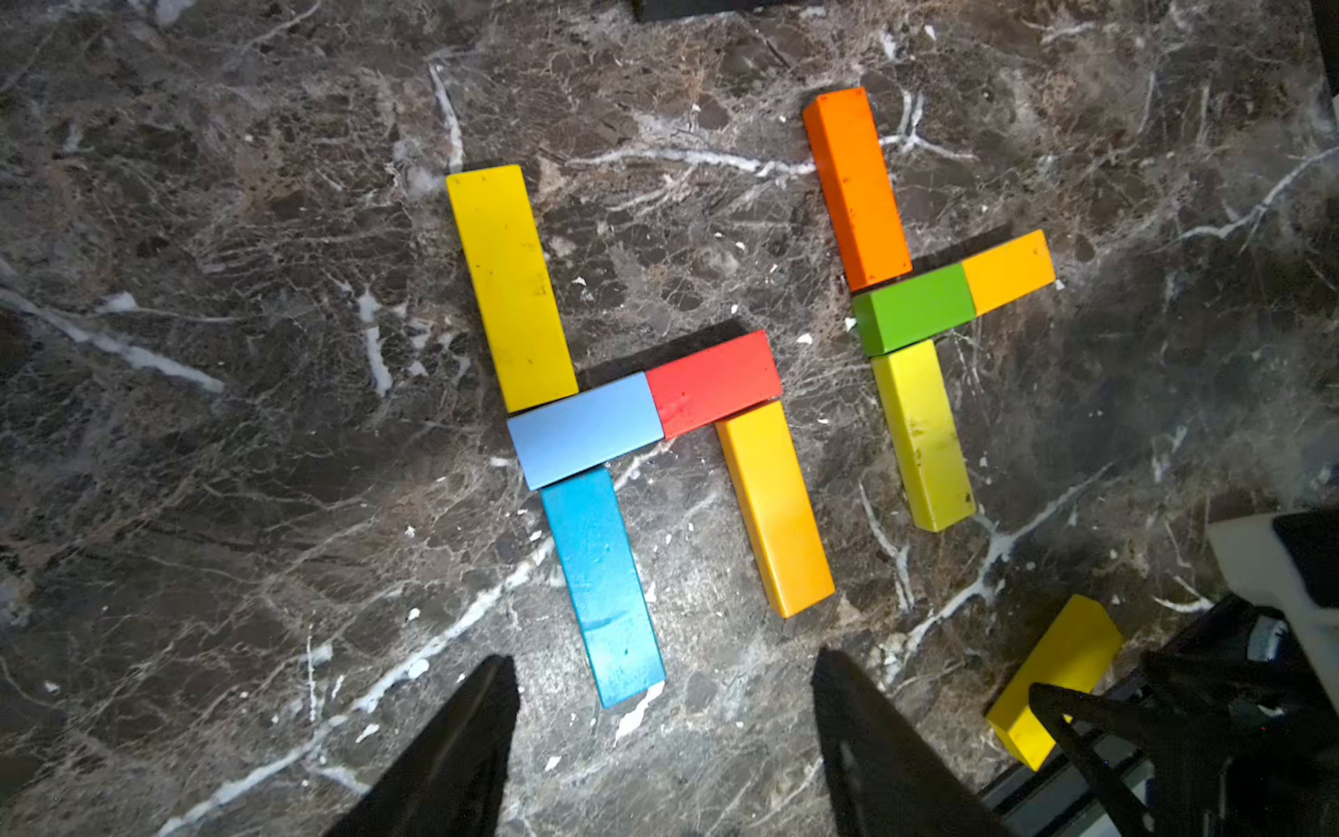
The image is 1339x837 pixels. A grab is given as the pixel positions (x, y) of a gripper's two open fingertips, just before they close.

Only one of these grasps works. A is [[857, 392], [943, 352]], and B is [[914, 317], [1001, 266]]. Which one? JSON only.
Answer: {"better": "A", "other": "too_narrow"}

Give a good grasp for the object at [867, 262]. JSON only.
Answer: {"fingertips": [[943, 352], [974, 232]]}

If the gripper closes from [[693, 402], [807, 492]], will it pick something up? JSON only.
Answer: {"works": false, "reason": "finger_hits_object"}

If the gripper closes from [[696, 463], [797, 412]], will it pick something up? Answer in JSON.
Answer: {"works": true}

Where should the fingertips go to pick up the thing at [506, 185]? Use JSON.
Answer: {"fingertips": [[616, 347], [653, 473]]}

